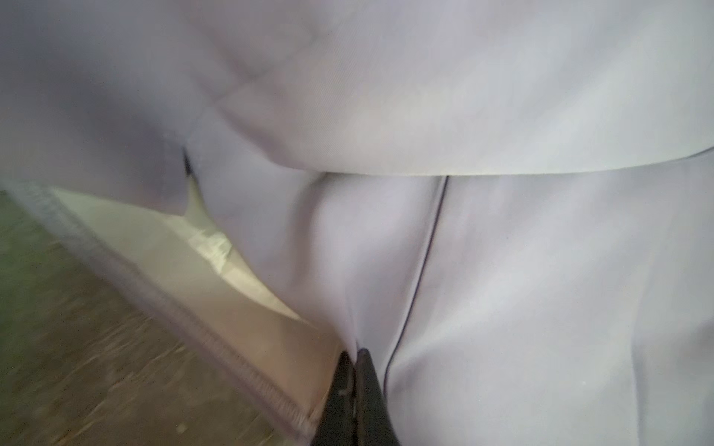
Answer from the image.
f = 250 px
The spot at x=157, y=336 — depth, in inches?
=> About 4.6in from the camera.
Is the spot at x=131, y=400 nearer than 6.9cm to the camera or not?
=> Nope.
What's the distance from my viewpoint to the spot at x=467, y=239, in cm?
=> It's 9.7cm away.
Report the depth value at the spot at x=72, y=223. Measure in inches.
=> Around 4.9in.
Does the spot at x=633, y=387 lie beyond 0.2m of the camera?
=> Nope.
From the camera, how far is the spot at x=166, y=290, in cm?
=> Looks like 12.2cm.
